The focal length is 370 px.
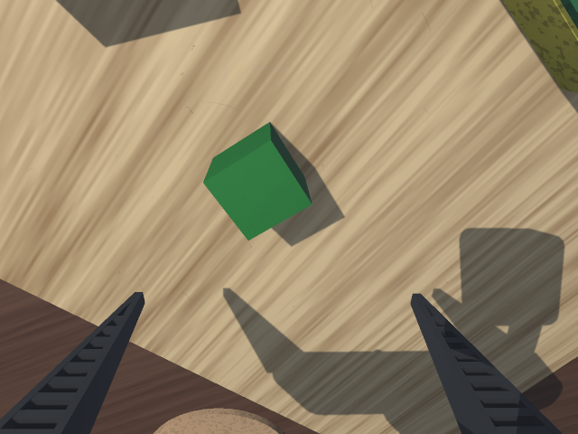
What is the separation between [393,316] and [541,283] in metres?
0.084

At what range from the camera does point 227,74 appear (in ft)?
0.486

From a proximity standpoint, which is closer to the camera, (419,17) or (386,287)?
(419,17)

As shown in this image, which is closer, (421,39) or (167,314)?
(421,39)

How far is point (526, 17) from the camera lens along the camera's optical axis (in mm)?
136

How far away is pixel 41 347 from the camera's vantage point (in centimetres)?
20.7

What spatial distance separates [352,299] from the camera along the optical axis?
20.4 cm

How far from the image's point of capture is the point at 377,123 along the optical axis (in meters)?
0.160

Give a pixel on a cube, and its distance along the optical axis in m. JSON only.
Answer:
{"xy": [257, 182], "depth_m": 0.138}

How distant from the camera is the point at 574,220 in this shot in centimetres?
18.9

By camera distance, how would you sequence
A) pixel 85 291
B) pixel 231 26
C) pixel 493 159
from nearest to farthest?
pixel 231 26, pixel 493 159, pixel 85 291

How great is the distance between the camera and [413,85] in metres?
0.154

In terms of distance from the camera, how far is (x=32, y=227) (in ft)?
0.568

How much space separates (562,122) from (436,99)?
60 mm

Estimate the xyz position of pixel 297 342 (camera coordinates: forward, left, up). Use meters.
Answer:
(0.216, -0.005, -0.073)

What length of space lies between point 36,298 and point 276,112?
15.7 cm

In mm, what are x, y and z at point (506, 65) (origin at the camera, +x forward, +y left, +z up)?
(153, -90, 62)
